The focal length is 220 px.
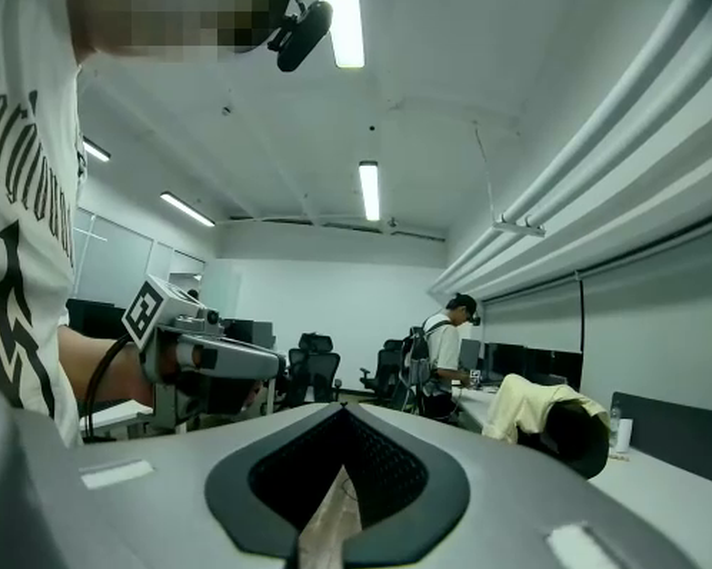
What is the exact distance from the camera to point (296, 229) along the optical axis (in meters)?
4.549

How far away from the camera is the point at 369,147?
2.478 m

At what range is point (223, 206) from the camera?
4.267 meters

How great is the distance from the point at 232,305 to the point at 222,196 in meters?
2.268

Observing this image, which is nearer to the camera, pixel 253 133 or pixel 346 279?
pixel 253 133

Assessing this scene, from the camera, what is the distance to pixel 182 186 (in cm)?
317.2

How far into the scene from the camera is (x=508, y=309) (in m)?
2.284

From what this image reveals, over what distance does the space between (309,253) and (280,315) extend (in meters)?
1.382

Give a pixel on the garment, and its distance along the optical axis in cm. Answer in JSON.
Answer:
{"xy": [532, 406], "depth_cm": 30.6}

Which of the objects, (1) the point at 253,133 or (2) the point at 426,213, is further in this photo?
(2) the point at 426,213

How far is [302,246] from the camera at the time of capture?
4435mm

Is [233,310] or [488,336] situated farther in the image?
[233,310]

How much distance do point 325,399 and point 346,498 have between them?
3.121ft

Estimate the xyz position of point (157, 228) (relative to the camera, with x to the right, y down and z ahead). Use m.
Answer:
(-3.535, -1.089, 3.004)

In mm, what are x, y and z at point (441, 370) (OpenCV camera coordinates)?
(641, 638, 1477)

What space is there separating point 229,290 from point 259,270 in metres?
0.772

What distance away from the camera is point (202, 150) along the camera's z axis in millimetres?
2497

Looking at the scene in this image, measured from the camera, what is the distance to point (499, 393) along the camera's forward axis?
456 mm
